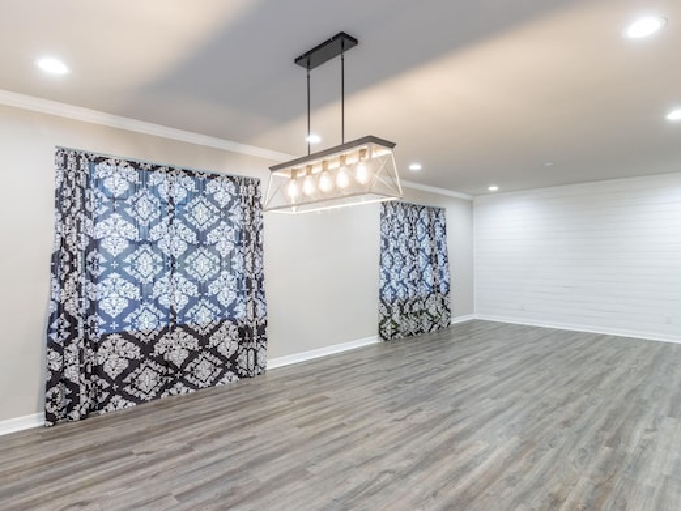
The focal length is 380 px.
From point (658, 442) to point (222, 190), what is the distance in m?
4.84

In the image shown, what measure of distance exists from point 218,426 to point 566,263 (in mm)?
6902

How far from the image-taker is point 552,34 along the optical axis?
2302 mm

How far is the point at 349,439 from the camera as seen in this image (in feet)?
10.2

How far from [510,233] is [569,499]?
664 centimetres

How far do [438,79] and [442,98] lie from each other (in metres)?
0.37

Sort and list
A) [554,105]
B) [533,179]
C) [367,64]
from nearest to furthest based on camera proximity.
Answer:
[367,64] → [554,105] → [533,179]

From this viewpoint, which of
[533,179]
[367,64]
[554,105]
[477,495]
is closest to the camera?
[477,495]

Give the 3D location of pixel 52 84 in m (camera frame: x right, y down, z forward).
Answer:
(-2.28, -1.36, 3.22)

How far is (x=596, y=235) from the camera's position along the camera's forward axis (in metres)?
6.93

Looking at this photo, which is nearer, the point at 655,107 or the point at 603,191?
the point at 655,107

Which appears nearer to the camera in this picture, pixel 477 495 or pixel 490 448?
pixel 477 495

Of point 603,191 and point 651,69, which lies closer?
point 651,69

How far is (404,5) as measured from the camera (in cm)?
211

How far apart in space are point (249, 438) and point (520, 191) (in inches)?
284

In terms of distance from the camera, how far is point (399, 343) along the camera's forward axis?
6480 millimetres

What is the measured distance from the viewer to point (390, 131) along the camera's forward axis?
165 inches

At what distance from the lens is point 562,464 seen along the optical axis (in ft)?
8.57

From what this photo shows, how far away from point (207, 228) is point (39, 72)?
6.48ft

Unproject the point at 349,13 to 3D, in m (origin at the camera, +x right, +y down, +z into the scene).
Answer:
(0.06, -1.37, 2.18)

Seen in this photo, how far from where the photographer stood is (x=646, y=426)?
3120 millimetres

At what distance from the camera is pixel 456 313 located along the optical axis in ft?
26.9

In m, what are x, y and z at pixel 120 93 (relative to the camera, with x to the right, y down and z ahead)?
(-1.83, -1.36, 3.36)
